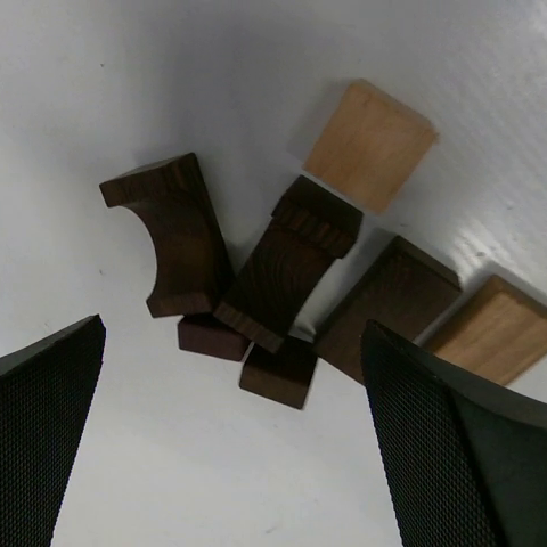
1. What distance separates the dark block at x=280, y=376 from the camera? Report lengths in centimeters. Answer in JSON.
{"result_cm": 18.6}
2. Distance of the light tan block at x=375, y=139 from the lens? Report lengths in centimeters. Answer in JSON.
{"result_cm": 13.4}
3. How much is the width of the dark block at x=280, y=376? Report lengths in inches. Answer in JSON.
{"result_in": 1.1}
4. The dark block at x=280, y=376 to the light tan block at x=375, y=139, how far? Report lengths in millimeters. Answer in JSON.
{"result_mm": 101}
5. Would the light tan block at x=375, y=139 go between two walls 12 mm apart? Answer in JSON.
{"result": false}
